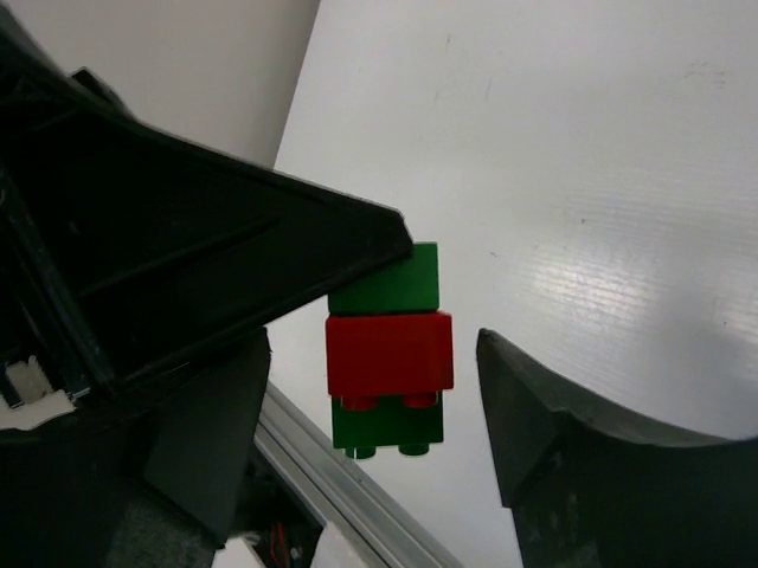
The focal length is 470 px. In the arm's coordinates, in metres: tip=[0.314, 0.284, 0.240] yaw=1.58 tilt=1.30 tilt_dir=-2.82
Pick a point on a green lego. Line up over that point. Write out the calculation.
Green lego: pixel (391, 425)
Where the gripper would land: (371, 340)
Gap right in the image ≈ 0.015 m
Gap up in the image ≈ -0.026 m
Image right, in the arm's axes = (cos(yaw), sin(yaw)) = (cos(1.58), sin(1.58)) = (-0.009, 1.000)
Image up, in the arm's axes = (-sin(yaw), cos(yaw)) = (-1.000, -0.009)
Move = gap right × image right + gap up × image up = 0.015 × (-0.009, 1.000) + (-0.026) × (-1.000, -0.009) = (0.026, 0.015) m
New position = tip + move = (0.314, 0.284) + (0.026, 0.015) = (0.340, 0.299) m
Distance to move = √(0.026² + 0.015²) = 0.030 m
Already lined up (within 0.02 m)? 0.030 ≥ 0.02, so no
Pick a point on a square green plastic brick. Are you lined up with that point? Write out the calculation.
Square green plastic brick: pixel (406, 286)
Where the gripper would land: (371, 340)
Gap right in the image ≈ 0.026 m
Gap up in the image ≈ 0.011 m
Image right, in the arm's axes = (cos(yaw), sin(yaw)) = (cos(1.58), sin(1.58)) = (-0.009, 1.000)
Image up, in the arm's axes = (-sin(yaw), cos(yaw)) = (-1.000, -0.009)
Move = gap right × image right + gap up × image up = 0.026 × (-0.009, 1.000) + 0.011 × (-1.000, -0.009) = (-0.011, 0.026) m
New position = tip + move = (0.314, 0.284) + (-0.011, 0.026) = (0.303, 0.310) m
Distance to move = √((-0.011)² + 0.026²) = 0.028 m
Lined up (within 0.02 m)? 0.028 ≥ 0.02, so no
